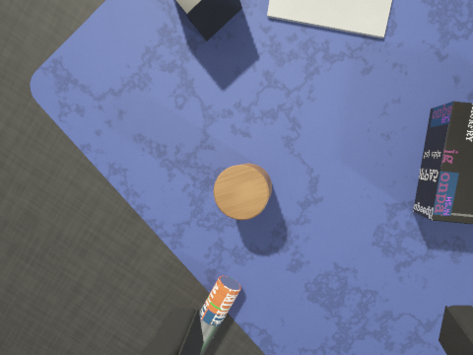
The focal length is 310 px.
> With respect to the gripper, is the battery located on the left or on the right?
left
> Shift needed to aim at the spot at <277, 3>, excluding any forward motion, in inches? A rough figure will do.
1 to the left, 5 up
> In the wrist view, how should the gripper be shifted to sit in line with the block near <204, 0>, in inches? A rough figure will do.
3 to the left, 5 up
